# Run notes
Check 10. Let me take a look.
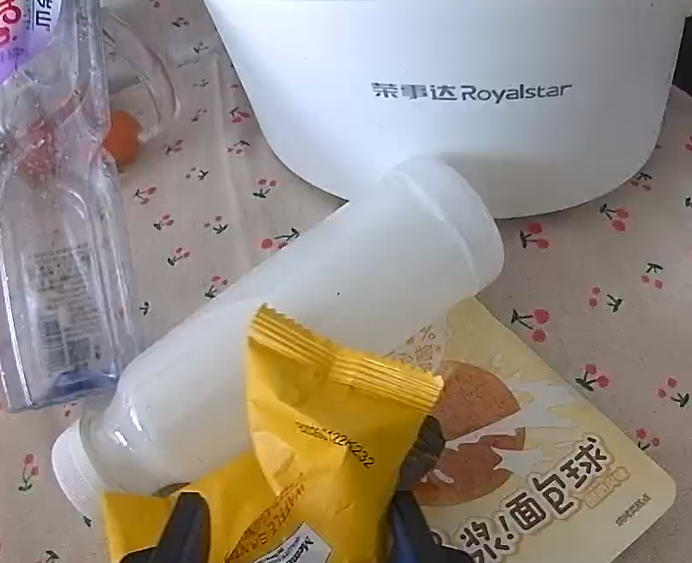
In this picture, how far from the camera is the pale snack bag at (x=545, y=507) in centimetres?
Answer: 12.9 centimetres or so.
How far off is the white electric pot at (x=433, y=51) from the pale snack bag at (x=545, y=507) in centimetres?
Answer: Approximately 13.6 centimetres.
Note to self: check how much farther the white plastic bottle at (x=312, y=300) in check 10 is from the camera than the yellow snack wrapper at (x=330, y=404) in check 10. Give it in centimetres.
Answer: Depth difference is 4.0 centimetres.
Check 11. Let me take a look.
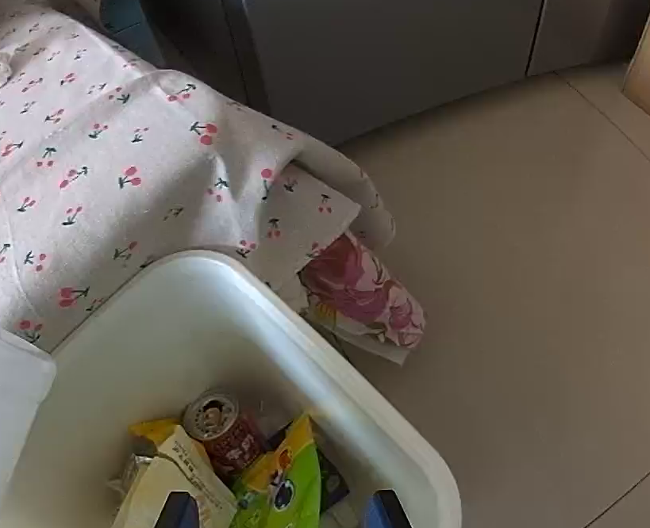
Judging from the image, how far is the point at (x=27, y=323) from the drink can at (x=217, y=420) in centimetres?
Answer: Around 19.3 centimetres.
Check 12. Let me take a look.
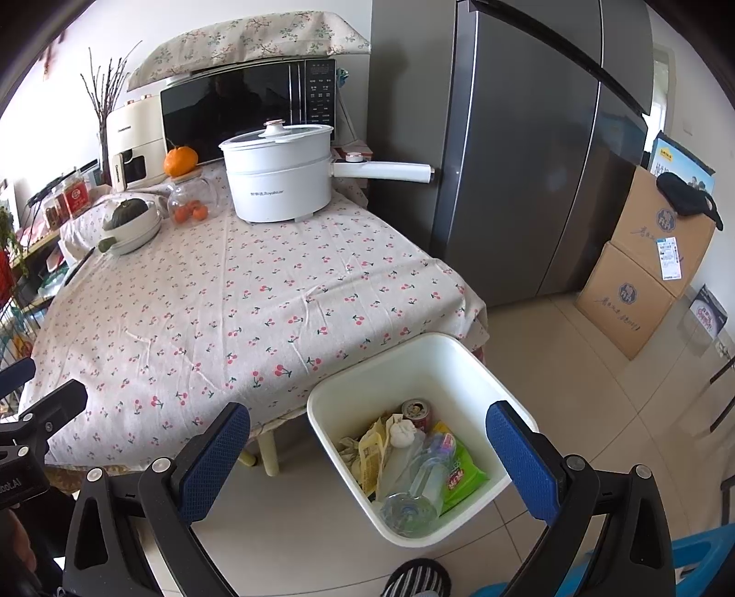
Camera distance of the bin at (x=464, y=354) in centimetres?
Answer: Around 36.8 centimetres.
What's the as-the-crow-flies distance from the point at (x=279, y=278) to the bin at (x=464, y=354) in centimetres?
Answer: I get 28.4 centimetres.
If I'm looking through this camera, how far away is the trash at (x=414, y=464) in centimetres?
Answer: Somewhere near 31.9 centimetres.
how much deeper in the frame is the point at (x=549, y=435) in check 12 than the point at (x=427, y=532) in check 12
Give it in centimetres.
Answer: Estimated 31.4 centimetres.
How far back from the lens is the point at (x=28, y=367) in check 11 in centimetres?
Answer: Maybe 14.6 centimetres.
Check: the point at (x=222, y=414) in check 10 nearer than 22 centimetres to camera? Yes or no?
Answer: yes
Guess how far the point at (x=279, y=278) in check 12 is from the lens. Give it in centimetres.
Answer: That's 39.5 centimetres.
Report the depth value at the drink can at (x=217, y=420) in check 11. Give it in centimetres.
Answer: Somewhere near 36.4 centimetres.
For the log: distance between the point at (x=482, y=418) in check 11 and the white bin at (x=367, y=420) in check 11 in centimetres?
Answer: 29.0 centimetres or so.
